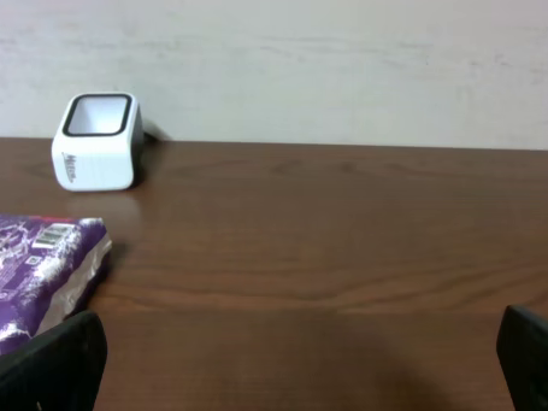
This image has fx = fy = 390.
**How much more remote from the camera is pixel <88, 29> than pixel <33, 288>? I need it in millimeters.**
~271mm

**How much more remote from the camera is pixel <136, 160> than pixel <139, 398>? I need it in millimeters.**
~243mm

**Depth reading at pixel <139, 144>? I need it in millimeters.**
~519mm

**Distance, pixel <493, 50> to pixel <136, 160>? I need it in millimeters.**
~509mm

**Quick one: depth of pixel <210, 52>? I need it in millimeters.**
~547mm

